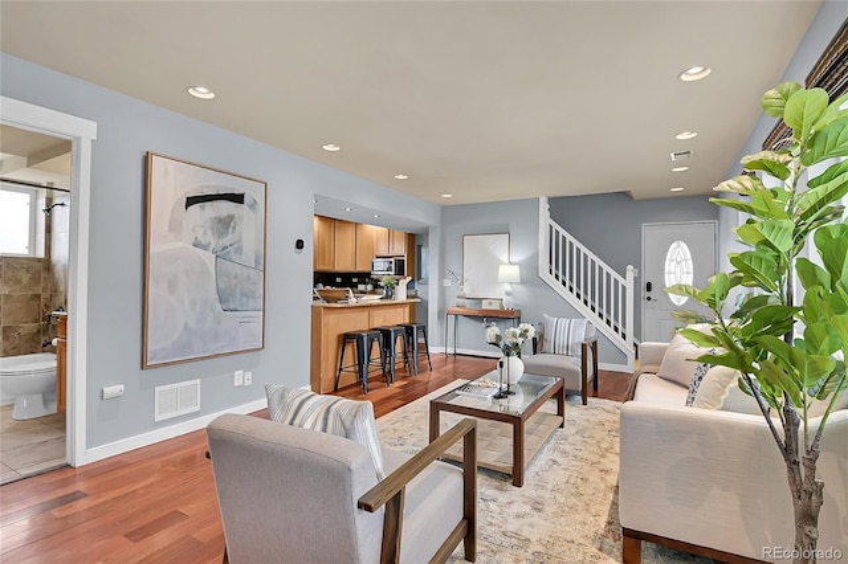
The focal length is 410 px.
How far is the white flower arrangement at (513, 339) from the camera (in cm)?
314.1
